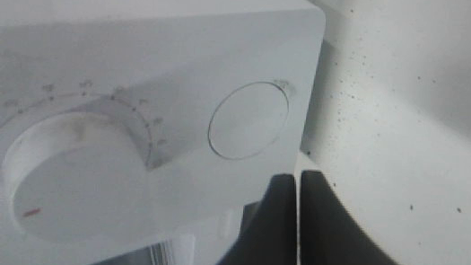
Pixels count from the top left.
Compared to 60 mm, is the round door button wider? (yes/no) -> no
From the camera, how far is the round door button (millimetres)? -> around 167 mm
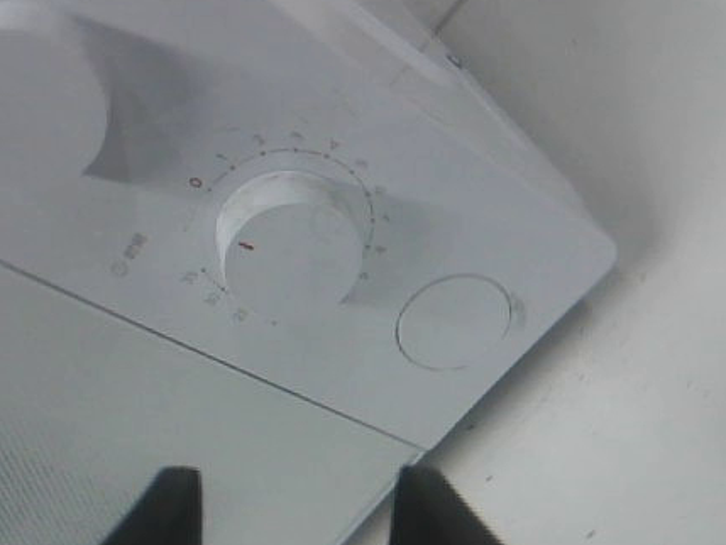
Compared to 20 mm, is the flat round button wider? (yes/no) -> yes
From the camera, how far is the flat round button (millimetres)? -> around 239 mm
